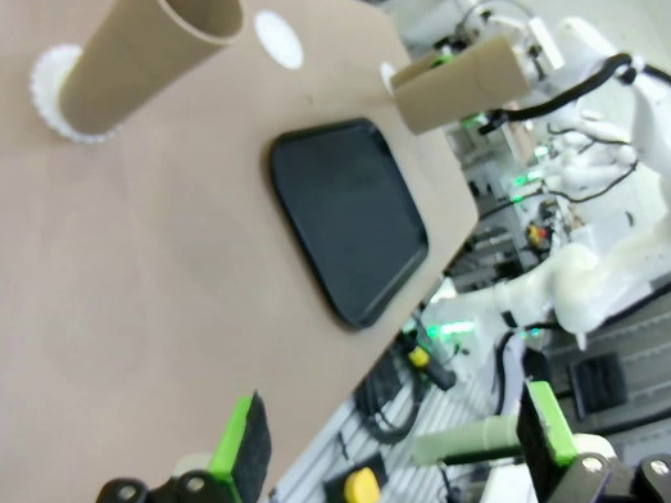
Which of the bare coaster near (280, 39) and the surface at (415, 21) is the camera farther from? The surface at (415, 21)
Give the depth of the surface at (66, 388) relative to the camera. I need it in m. 0.279 m
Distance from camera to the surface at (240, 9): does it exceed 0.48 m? No
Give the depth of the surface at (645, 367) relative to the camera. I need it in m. 3.837 m
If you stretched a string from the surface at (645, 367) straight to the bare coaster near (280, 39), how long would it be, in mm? 4735 mm
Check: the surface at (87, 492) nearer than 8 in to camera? No
